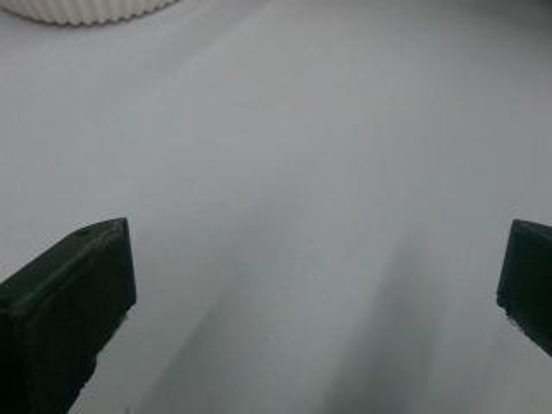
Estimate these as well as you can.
Estimate the distance from the camera to point x=420, y=50. Give it in centimetres. A rough figure will do.
Answer:
22
Would you say point x=123, y=295 sits under 4 centimetres away from the camera? (yes/no)
Answer:
no
distance from camera to point x=451, y=252 in centimetres? A rough figure will do.
Answer:
14
i need the depth for point x=344, y=142
Give it in centimetres. A rough figure will do.
Answer:
17
